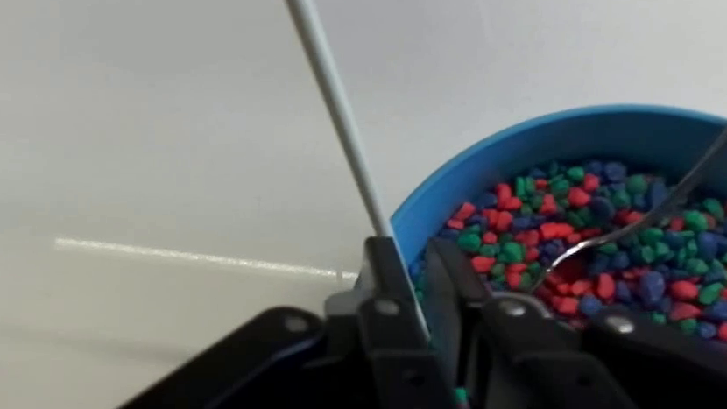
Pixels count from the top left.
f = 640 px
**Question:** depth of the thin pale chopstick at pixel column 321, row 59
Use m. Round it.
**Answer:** Approximately 0.29 m.

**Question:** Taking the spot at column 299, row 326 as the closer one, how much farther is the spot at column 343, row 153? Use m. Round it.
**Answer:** Roughly 0.16 m.

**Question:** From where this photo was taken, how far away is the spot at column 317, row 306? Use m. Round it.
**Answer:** 0.28 m, roughly.

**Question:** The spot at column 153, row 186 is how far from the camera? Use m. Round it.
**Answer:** Maybe 0.29 m.

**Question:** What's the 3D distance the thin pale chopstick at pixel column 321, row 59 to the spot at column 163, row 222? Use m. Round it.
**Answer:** About 0.10 m apart.

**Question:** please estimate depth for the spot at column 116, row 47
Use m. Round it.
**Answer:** About 0.30 m.

